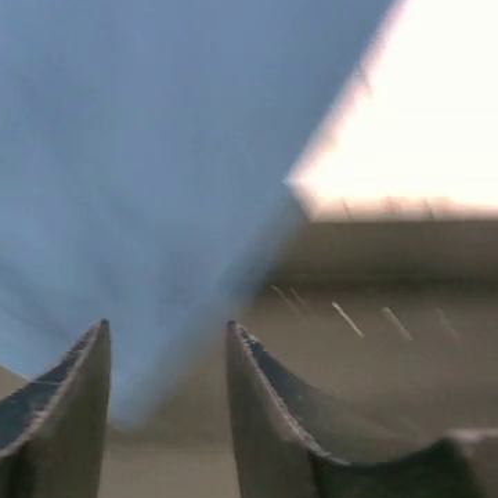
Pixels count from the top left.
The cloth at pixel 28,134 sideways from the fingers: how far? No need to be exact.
Around 52 mm left.
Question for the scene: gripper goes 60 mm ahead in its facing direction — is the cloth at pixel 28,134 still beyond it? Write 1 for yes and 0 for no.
1
